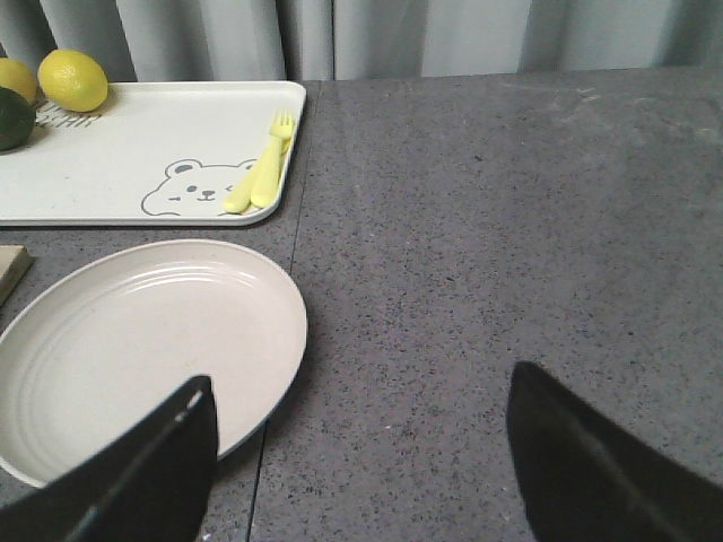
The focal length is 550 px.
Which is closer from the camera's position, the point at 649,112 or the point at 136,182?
the point at 136,182

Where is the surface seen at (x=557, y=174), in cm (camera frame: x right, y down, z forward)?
(18.4, -7.7, 51.5)

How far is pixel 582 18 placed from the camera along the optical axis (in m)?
0.668

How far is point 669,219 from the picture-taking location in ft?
1.502

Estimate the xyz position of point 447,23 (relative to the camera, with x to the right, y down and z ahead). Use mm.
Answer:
(107, -280, 667)

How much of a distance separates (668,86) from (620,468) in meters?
0.680

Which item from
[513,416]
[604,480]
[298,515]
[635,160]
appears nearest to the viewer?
[604,480]

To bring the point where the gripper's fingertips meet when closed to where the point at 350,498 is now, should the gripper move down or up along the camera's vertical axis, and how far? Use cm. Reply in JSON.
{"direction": "down", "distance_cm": 9.5}

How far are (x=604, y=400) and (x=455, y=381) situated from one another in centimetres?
8.7

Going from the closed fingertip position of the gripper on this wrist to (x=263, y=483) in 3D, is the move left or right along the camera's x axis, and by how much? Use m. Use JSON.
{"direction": "left", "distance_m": 0.054}

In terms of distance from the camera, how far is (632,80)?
65.1 centimetres

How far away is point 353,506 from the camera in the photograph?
0.961 feet

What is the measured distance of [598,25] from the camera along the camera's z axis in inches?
26.31

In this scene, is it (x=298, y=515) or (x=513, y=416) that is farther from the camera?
(x=298, y=515)

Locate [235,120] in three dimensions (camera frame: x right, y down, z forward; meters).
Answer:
(-0.135, -0.152, 0.616)

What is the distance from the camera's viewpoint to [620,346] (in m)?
0.364

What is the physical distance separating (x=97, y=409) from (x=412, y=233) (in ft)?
0.859

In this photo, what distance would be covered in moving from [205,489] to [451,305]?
1.014 feet

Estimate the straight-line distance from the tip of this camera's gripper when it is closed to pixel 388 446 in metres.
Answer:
0.215

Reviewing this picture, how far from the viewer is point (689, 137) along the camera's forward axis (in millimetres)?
551

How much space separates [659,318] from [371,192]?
251 mm

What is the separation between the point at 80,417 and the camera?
0.341m

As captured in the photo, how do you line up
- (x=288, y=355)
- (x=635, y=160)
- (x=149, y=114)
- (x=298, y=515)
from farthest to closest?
(x=149, y=114)
(x=635, y=160)
(x=288, y=355)
(x=298, y=515)

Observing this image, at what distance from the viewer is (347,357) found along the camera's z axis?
0.366 meters

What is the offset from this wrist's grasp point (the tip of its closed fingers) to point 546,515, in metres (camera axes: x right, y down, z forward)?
(0.030, 0.013, -0.019)

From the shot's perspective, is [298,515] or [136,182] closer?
[298,515]

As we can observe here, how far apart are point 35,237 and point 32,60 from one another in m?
0.346
